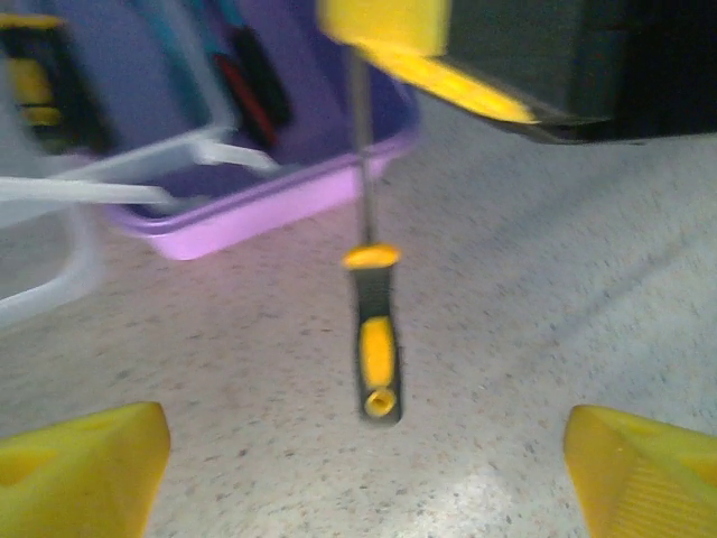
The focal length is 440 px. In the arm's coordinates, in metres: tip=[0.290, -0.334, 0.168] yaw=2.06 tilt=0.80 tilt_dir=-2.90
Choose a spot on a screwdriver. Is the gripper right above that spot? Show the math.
Screwdriver: at (372, 260)
Where the gripper would land: (298, 413)
Offset right in the image: about 0.009 m
Offset up in the image: about 0.046 m
Image right, in the arm's axes = (cos(yaw), sin(yaw)) = (cos(2.06), sin(2.06)) = (-0.470, 0.883)
Image up, in the arm's axes = (-sin(yaw), cos(yaw)) = (-0.883, -0.470)
Move = offset right * image right + offset up * image up = 0.009 * (-0.470, 0.883) + 0.046 * (-0.883, -0.470) = (-0.045, -0.014) m
New position = tip + move = (0.290, -0.334) + (-0.045, -0.014) = (0.245, -0.348) m
Distance to move = sqrt((-0.045)^2 + (-0.014)^2) = 0.047 m
Lined up (within 0.02 m)? 0.047 >= 0.02, so no
